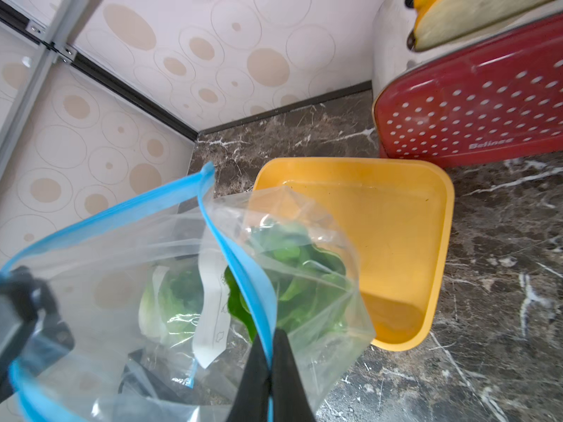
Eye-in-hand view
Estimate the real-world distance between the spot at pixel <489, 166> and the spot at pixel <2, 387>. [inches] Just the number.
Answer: 20.9
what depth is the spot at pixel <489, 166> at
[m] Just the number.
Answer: 0.367
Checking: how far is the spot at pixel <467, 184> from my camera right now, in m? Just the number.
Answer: 0.374
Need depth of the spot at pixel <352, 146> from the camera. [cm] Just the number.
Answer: 49.6
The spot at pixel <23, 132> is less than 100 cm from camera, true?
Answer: Yes.
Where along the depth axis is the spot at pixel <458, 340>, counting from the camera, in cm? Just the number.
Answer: 33.3
